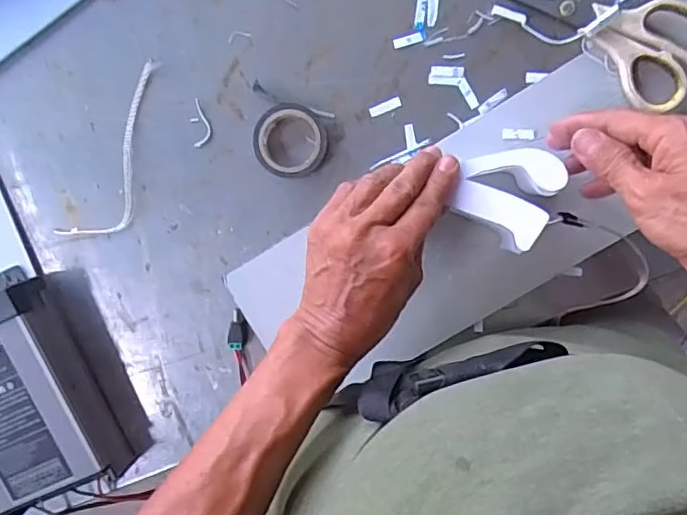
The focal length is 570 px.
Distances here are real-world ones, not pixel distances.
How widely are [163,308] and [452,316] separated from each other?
242 millimetres

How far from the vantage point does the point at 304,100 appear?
0.45m

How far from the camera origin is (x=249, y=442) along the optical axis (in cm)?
34.1

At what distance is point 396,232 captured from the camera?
1.163 ft

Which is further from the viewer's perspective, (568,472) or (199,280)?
(199,280)

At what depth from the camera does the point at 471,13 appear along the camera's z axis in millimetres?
435

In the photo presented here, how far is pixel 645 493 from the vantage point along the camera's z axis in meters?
0.21

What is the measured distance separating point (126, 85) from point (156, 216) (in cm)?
10.8

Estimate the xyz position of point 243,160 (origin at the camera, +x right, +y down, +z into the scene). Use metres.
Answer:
(-0.081, -0.079, 0.460)

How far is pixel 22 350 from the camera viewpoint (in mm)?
432

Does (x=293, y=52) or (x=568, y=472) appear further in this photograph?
(x=293, y=52)

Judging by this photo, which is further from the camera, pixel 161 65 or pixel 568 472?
pixel 161 65

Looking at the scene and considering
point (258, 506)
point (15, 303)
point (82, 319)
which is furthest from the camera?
point (82, 319)

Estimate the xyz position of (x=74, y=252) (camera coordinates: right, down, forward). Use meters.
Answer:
(-0.226, -0.004, 0.476)

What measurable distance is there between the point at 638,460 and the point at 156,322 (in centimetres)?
37.3

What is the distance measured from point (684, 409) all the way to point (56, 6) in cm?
51.1

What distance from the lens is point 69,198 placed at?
47.0 cm

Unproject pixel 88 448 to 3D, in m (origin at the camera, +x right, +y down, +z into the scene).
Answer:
(-0.199, 0.149, 0.440)

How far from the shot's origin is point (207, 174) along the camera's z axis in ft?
1.52

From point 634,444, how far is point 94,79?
453 mm

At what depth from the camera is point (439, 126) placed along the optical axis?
0.45 m

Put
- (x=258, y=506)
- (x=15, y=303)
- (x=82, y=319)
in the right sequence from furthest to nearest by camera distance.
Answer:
(x=82, y=319)
(x=15, y=303)
(x=258, y=506)

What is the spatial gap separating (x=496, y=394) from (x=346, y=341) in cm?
12.0
